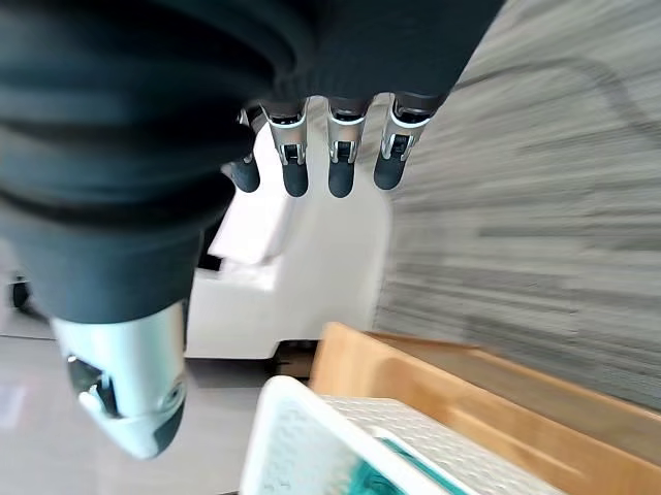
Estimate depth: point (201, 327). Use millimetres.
Its depth is about 642mm.
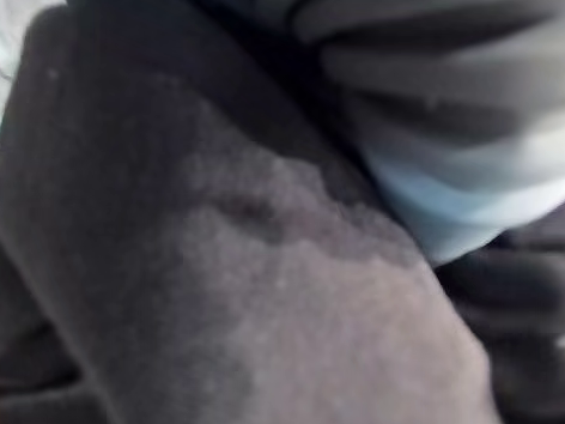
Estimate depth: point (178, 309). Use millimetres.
Its depth is about 86mm.
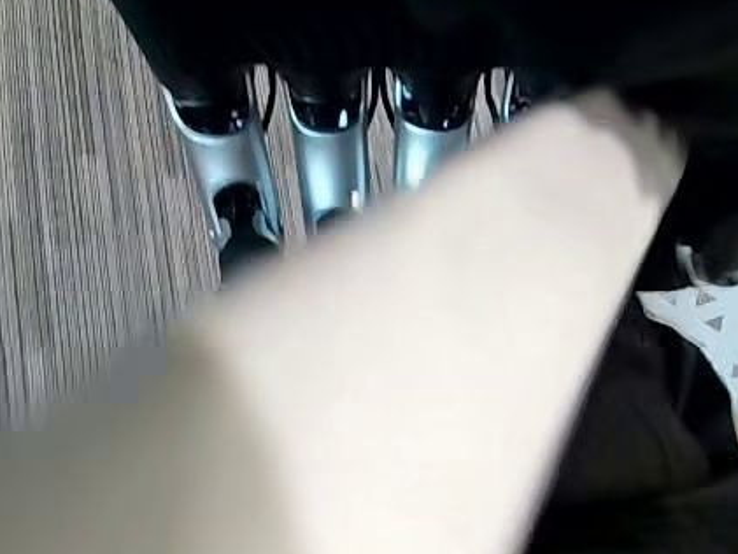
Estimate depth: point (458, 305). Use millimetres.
Its depth is about 61mm.
